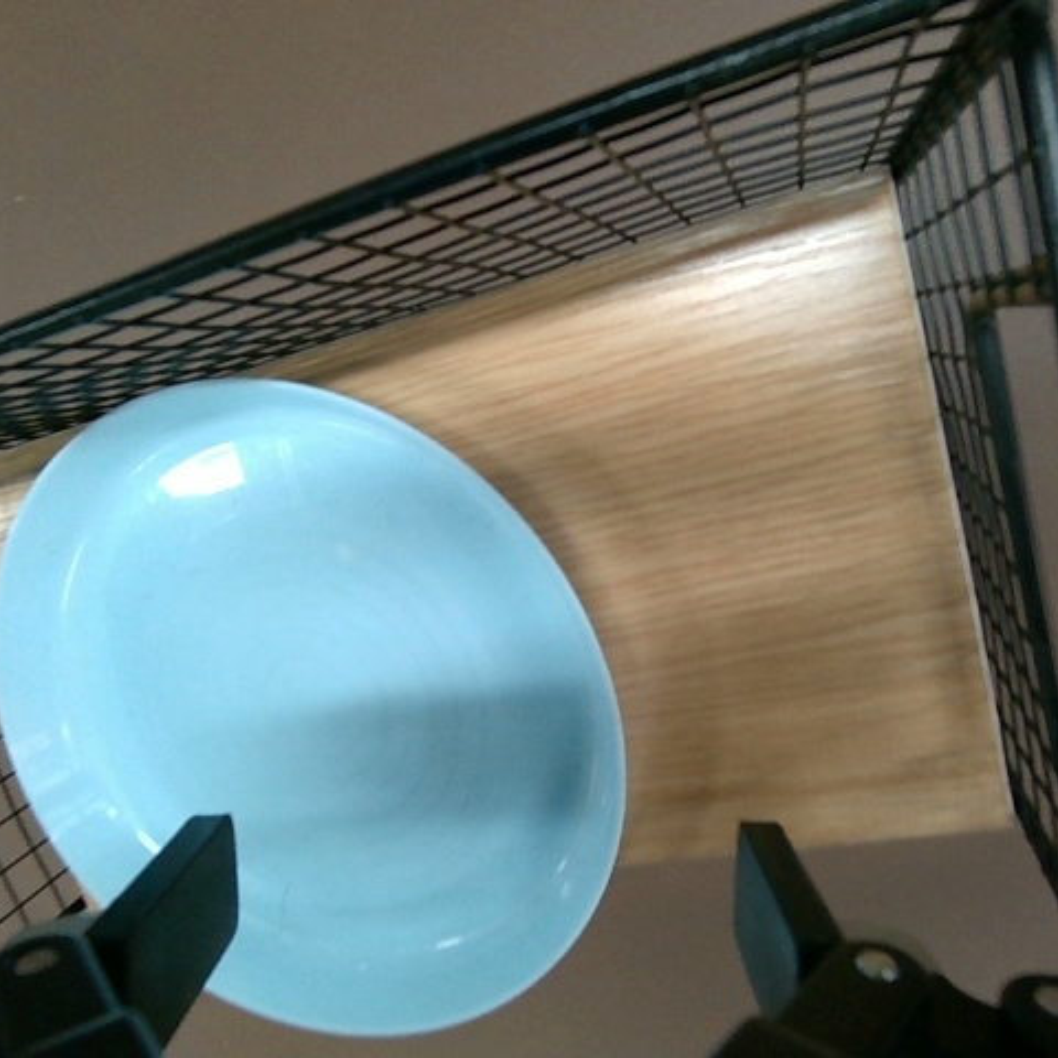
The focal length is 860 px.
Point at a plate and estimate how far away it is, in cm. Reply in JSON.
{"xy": [274, 616], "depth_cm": 22.5}
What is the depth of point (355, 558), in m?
0.21
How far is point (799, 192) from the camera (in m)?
0.18
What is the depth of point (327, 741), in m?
0.23
